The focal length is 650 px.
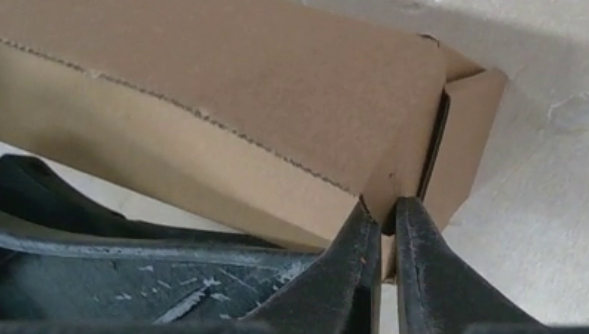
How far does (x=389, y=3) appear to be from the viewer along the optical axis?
0.788 ft

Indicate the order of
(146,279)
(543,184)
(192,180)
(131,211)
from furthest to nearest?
1. (131,211)
2. (543,184)
3. (192,180)
4. (146,279)

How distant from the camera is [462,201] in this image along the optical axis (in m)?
0.226

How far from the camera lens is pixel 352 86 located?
13.2cm

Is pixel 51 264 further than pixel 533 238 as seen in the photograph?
No

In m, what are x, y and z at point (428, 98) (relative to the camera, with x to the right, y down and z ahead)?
(0.029, -0.015, 0.137)

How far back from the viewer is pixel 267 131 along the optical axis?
125 millimetres

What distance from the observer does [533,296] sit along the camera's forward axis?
0.238 meters

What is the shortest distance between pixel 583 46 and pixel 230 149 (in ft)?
0.413

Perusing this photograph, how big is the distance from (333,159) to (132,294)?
0.231ft

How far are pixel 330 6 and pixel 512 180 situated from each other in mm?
97

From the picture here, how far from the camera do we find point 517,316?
76mm

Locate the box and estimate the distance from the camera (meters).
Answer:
(199, 74), 0.136 meters

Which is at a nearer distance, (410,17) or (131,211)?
(410,17)

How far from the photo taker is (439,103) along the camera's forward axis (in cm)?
14.6

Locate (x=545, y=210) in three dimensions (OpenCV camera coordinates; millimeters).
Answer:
(93, 16, 229)

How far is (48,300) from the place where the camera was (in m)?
0.168

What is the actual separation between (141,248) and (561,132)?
148mm
